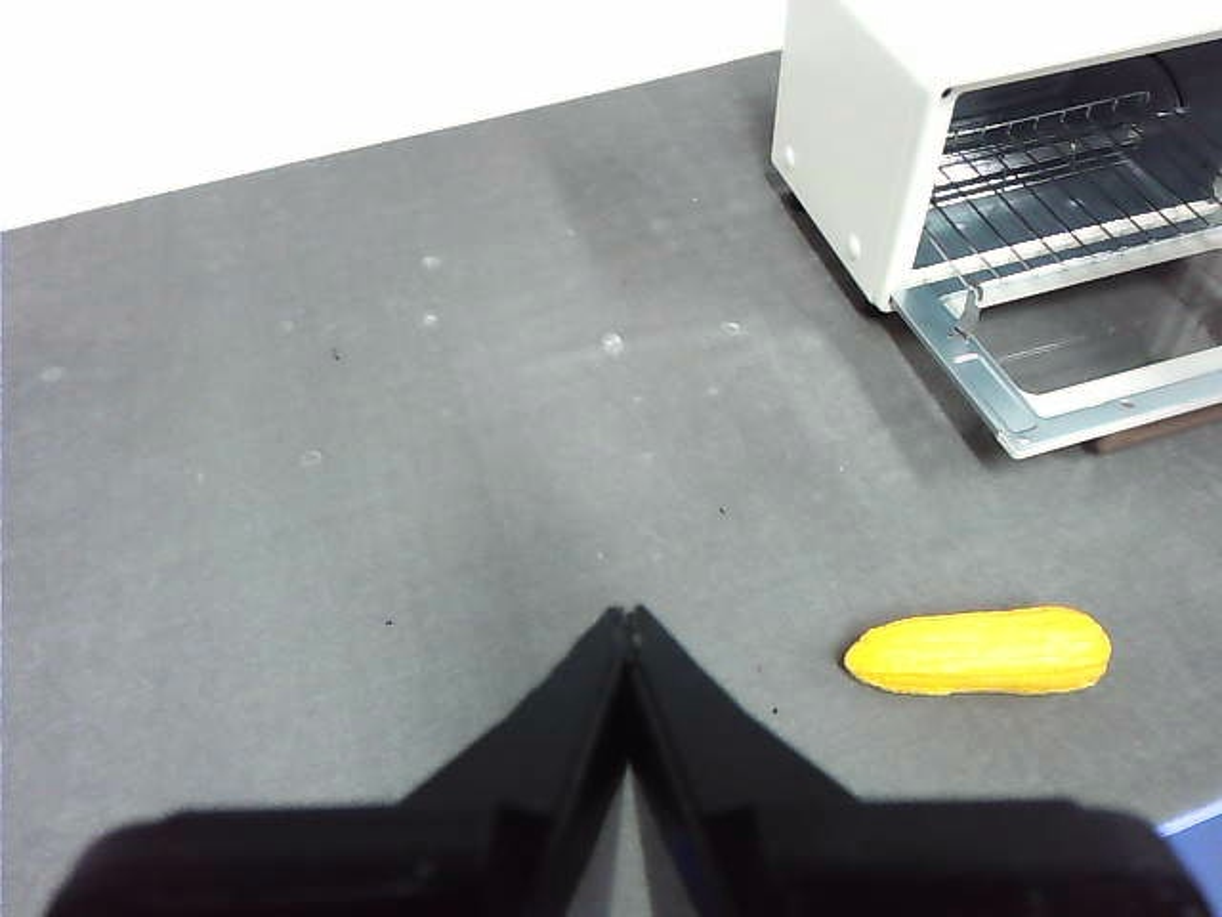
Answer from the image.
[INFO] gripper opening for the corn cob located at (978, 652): 4 centimetres
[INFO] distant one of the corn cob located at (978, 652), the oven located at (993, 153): The oven
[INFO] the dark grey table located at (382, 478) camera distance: 59 centimetres
